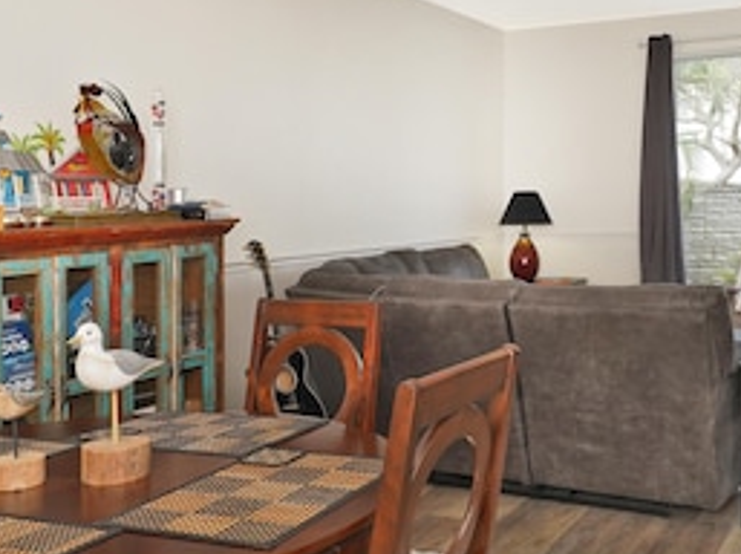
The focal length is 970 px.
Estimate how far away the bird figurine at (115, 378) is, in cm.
164.2
